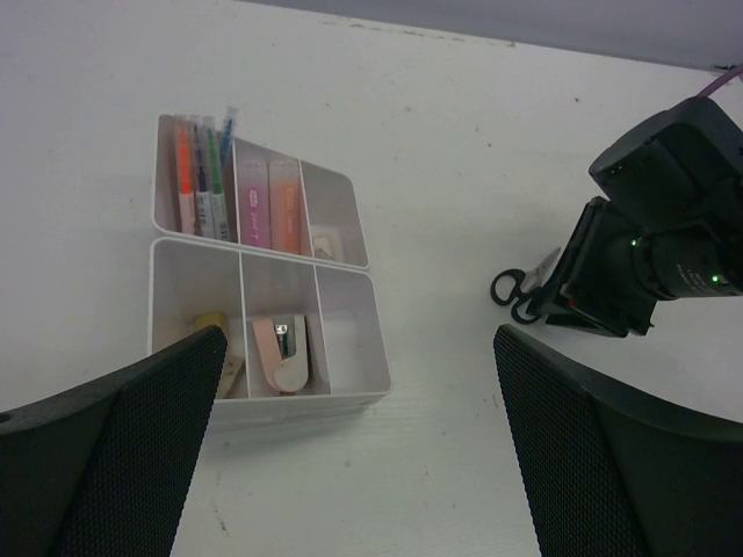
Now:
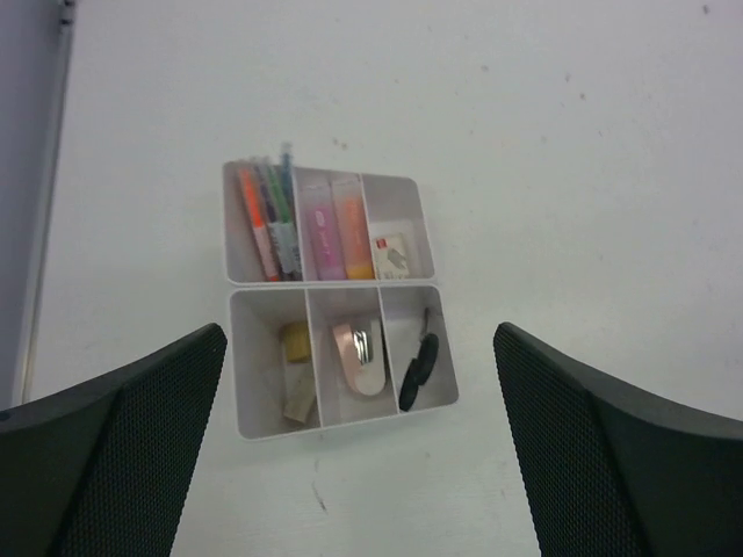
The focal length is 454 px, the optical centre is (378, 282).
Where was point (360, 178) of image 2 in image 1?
[299, 164]
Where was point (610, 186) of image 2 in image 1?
[515, 220]
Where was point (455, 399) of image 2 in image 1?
[387, 388]
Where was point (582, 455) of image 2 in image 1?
on the gripper
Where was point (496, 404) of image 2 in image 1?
[418, 411]
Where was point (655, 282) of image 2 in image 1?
hidden
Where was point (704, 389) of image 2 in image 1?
hidden
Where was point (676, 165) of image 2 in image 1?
[565, 210]
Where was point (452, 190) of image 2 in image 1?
[377, 206]
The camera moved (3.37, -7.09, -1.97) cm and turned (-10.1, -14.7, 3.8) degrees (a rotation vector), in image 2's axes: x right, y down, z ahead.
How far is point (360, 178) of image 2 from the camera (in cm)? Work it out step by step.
Same point in image 1: (299, 164)
Lens distortion: small
Without the rotation = (299, 164) rotated by (10.1, 14.7, -3.8) degrees = (405, 78)
Parallax in y = 78 - 178 = -100 px
Pixels from centre = 78 - 282 = -204 px
Depth = (focal length * move down - pixels from centre * move ahead) / parallax = (454 * (-7.09) - (-204) * (-1.97)) / (-100) = (-3218.86 - 401.88) / (-100) = -3620.74 / (-100) = 36.2 cm
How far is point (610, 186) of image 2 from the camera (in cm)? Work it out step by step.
Same point in image 1: (515, 220)
Lens distortion: small
Without the rotation = (515, 220) rotated by (10.1, 14.7, -3.8) degrees = (658, 107)
Parallax in y = 107 - 186 = -79 px
Pixels from centre = 107 - 282 = -175 px
Depth = (focal length * move down - pixels from centre * move ahead) / parallax = (454 * (-7.09) - (-175) * (-1.97)) / (-79) = (-3218.86 - 344.75) / (-79) = -3563.61 / (-79) = 45.1 cm
